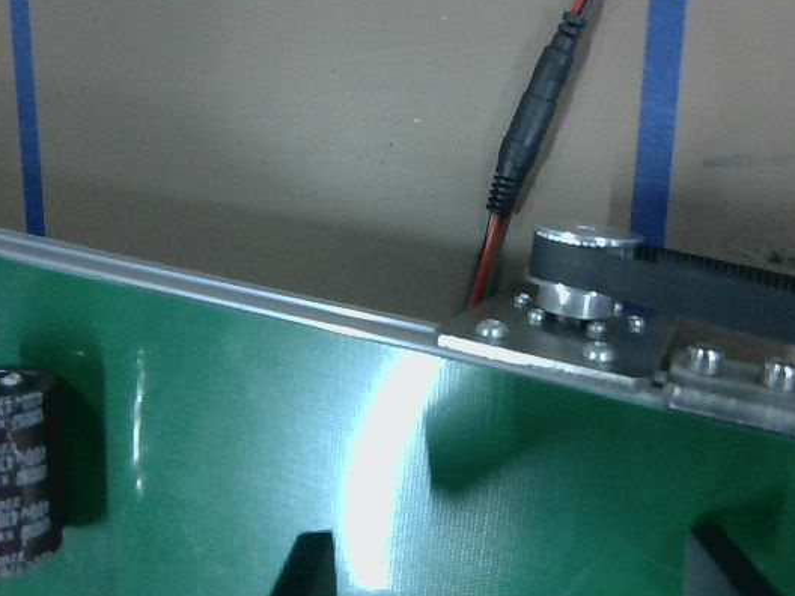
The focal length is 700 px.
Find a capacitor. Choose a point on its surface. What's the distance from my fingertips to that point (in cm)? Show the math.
Where the fingertips would meet: pixel (506, 553), depth ≈ 16.0 cm
Capacitor: pixel (12, 471), depth ≈ 18.6 cm
Forward = object depth − fingertip depth = 18.6 − 16.0 = 2.6 cm
Right of the fingertips ≈ -13.1 cm
Down from the fingertips ≈ -1.2 cm
Total distance = √(forward² + right² + down²) = √(2.6² + (-13.1)² + (-1.2)²) = 13.4 cm
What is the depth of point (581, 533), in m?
0.152
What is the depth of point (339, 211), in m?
0.236
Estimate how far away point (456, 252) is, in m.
0.224
